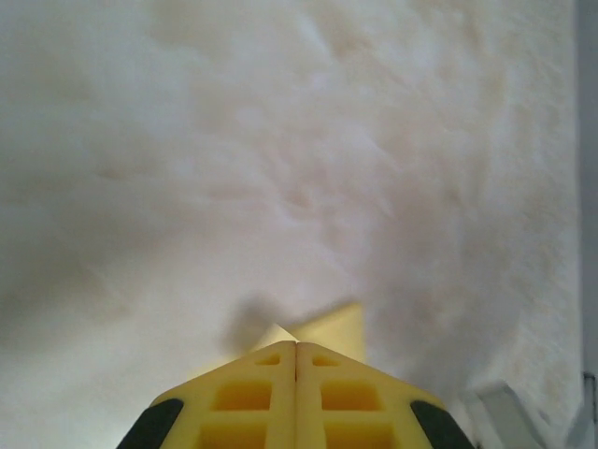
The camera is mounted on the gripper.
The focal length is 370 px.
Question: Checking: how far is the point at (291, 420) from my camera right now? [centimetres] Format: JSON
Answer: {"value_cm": 5.9}

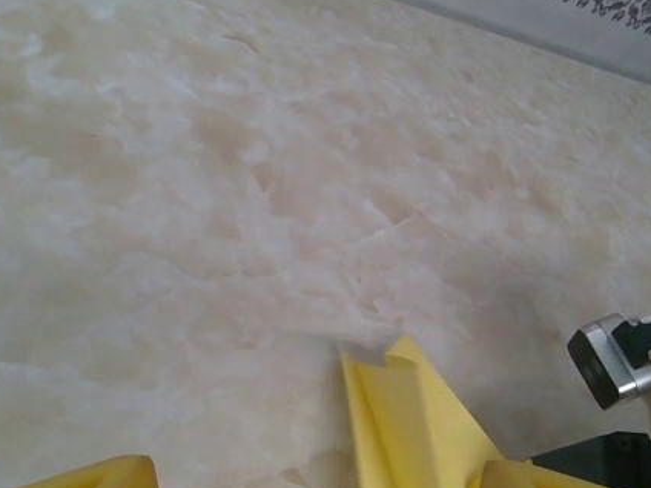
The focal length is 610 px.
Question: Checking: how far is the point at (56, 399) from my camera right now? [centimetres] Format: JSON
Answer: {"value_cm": 25.8}

